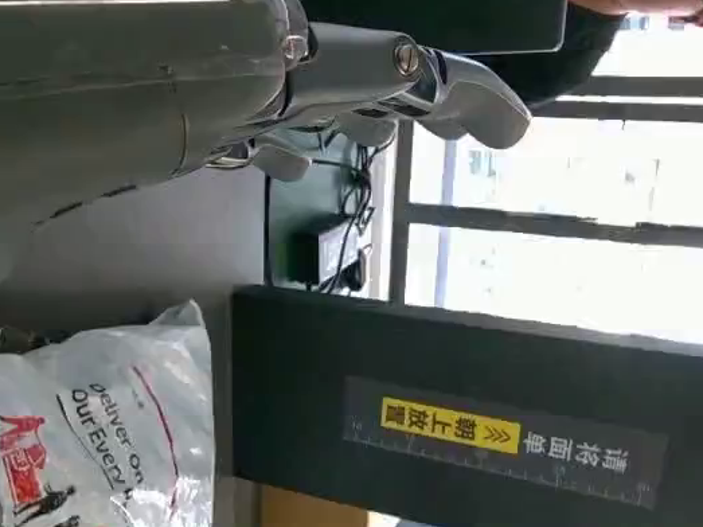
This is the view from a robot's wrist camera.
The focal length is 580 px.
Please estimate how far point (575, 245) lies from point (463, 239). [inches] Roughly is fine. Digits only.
16
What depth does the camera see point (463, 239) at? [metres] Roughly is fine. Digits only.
2.15
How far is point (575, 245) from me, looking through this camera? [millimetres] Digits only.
1966
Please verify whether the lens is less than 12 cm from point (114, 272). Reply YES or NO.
NO
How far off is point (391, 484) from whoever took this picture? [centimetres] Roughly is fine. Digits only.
36
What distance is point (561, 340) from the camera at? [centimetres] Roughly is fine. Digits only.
31
